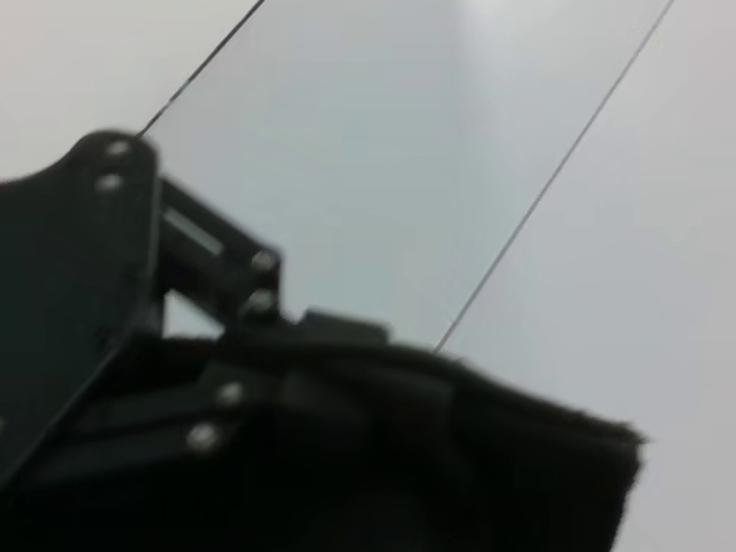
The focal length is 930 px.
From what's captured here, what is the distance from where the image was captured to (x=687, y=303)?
22.85 inches

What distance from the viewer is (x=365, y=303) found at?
65.7 centimetres

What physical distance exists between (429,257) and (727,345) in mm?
207

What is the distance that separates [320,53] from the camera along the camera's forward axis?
0.830 m

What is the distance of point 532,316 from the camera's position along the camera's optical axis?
0.608 meters

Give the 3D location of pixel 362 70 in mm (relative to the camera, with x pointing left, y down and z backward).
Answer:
(5, -174, -800)

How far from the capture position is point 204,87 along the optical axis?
33.52 inches

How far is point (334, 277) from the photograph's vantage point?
26.74 inches

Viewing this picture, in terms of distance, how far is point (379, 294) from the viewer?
2.157 feet

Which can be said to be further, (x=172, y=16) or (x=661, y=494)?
(x=172, y=16)

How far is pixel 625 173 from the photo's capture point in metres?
0.655

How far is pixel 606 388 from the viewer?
22.07 inches

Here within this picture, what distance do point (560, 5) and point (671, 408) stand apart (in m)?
0.377

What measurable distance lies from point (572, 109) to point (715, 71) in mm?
100

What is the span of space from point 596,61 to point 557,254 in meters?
0.183

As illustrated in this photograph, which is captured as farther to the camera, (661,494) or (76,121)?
(76,121)

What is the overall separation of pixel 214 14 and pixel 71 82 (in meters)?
0.149

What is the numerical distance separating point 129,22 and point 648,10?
435 millimetres

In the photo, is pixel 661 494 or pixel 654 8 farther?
pixel 654 8

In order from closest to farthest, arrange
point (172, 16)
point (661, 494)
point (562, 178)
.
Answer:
point (661, 494) < point (562, 178) < point (172, 16)

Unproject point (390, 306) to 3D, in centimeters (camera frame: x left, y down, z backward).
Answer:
(-1.6, 2.1, -64.8)

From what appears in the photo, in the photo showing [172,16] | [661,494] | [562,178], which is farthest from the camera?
[172,16]

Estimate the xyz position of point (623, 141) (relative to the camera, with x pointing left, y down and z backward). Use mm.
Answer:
(-181, -95, -672)
